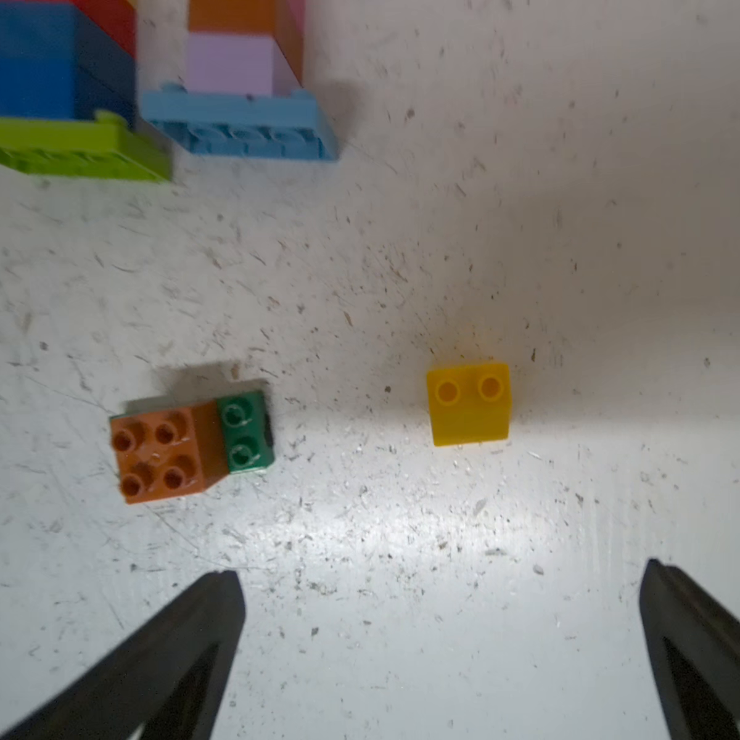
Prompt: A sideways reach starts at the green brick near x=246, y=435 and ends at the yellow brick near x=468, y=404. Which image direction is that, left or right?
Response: Right.

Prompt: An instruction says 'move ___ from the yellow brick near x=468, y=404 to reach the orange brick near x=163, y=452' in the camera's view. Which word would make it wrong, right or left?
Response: Right.

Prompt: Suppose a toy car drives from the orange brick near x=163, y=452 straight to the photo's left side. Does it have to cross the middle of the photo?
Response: No.

